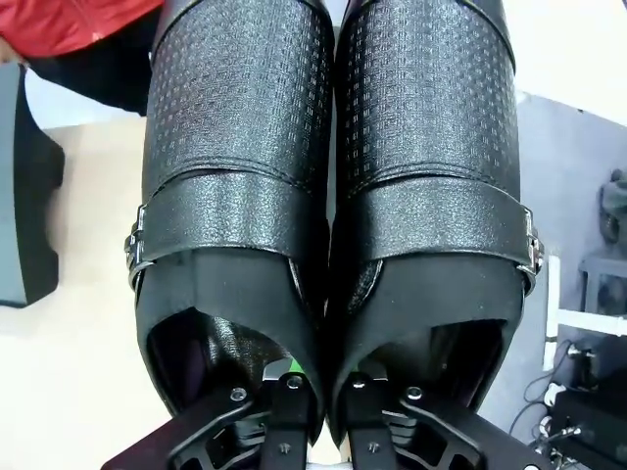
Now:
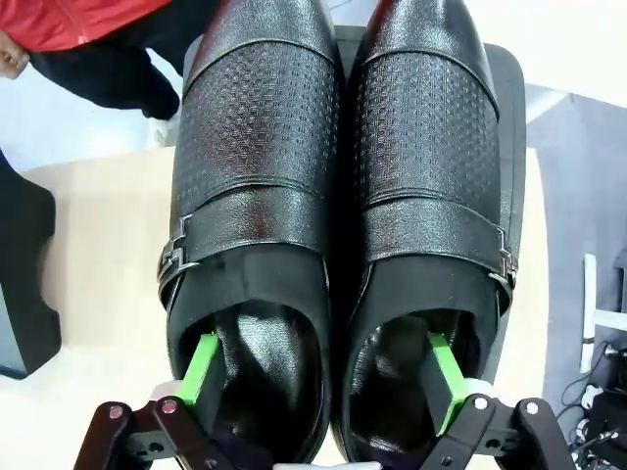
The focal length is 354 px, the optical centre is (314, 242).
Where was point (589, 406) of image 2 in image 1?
[551, 404]
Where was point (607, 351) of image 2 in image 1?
[570, 351]
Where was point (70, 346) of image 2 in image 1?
[65, 286]
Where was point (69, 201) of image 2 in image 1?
[76, 156]
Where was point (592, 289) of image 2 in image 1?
[555, 289]
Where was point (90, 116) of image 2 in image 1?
[82, 97]
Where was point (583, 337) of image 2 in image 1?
[546, 335]
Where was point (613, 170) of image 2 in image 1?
[582, 179]
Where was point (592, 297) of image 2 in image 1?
[555, 297]
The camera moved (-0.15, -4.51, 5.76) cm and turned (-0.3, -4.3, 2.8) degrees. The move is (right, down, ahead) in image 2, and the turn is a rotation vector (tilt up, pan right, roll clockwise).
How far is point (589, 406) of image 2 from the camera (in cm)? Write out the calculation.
In image 1: (551, 404)
Lens distortion: too large to triangulate
Depth ~ 100.0 cm
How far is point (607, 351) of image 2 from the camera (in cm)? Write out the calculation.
In image 1: (570, 351)
Lens distortion: too large to triangulate
Depth ~ 105.8 cm
